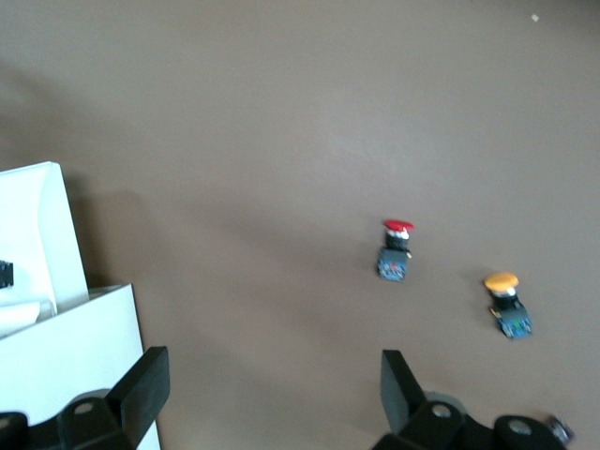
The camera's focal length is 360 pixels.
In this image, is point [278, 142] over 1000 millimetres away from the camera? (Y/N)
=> N
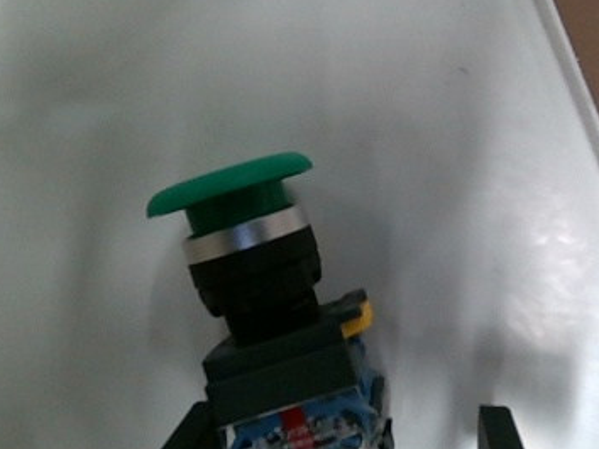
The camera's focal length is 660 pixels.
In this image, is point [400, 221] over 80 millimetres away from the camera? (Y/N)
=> Y
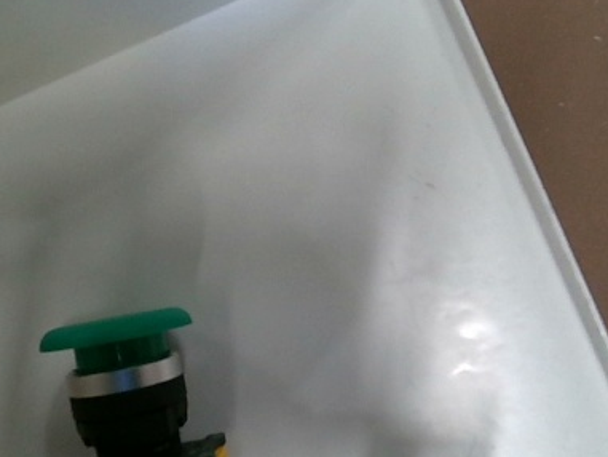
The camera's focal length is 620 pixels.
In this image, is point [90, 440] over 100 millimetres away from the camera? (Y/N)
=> Y
